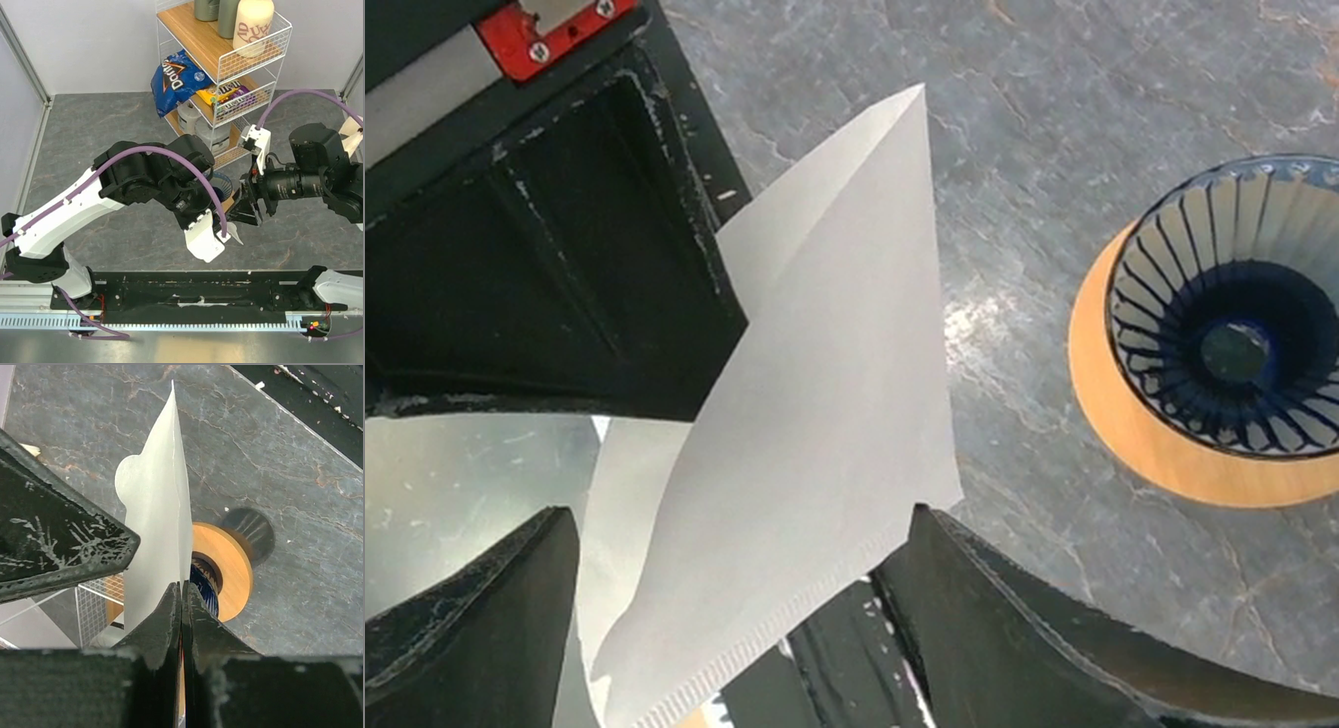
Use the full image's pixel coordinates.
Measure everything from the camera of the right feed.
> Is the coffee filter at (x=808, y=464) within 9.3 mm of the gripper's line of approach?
no
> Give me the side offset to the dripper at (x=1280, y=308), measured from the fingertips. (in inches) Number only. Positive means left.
-7.6
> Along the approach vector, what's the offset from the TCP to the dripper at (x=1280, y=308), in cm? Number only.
14.3
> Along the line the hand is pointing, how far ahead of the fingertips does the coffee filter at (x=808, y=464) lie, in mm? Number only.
27
